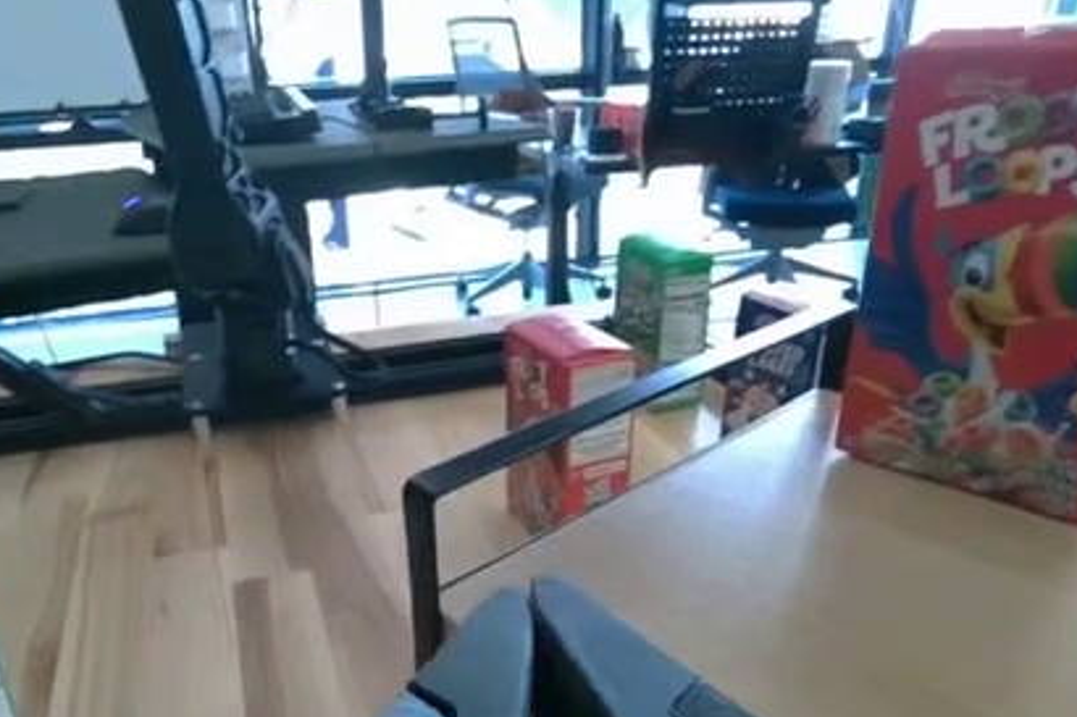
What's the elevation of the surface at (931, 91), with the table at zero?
10.3in.
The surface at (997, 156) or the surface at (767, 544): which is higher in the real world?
The surface at (997, 156).
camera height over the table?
11.3in.
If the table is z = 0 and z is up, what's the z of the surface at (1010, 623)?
6.1in.
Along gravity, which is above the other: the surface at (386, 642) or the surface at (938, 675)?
The surface at (938, 675).
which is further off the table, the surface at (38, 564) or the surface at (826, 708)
The surface at (826, 708).
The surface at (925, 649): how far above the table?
6.0in.
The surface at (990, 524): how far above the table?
6.0in.
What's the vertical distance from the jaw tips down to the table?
8.6in.
